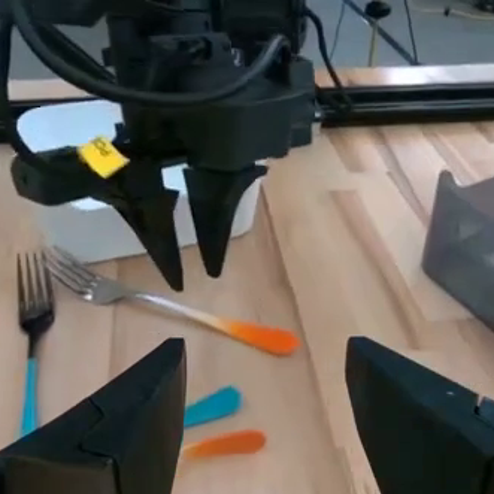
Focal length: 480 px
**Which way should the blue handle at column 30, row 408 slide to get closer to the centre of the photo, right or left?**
Right.

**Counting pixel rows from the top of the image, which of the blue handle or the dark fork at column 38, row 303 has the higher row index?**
The blue handle.

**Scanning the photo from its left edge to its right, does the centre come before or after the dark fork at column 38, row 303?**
After.

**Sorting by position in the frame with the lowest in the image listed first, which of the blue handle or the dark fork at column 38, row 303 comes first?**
The blue handle.

